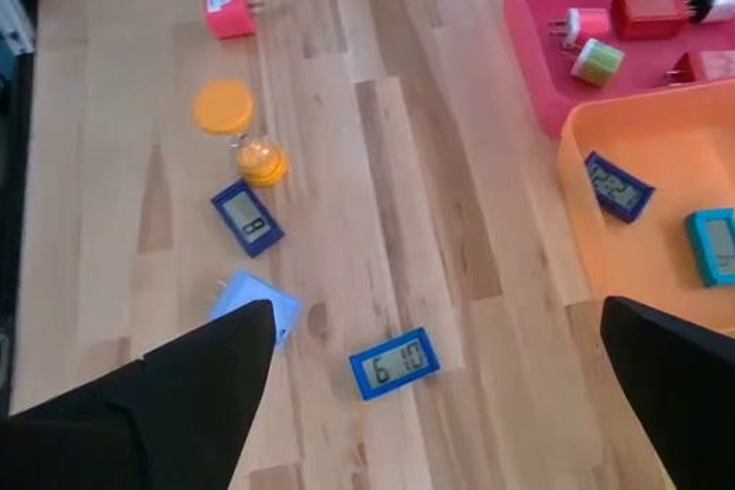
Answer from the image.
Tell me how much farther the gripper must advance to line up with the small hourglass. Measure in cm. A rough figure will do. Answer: 24 cm
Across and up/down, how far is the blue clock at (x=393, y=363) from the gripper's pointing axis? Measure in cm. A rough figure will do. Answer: Left 2 cm, then down 16 cm
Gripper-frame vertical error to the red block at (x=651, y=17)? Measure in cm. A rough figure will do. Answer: Up 10 cm
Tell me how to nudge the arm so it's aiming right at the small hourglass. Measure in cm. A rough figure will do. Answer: Left 14 cm, then up 3 cm
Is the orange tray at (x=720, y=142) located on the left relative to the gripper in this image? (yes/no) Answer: No
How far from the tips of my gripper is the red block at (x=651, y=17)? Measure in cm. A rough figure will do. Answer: 44 cm
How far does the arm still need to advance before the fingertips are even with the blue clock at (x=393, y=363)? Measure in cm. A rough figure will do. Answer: 20 cm
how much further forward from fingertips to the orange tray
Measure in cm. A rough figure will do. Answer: 32 cm
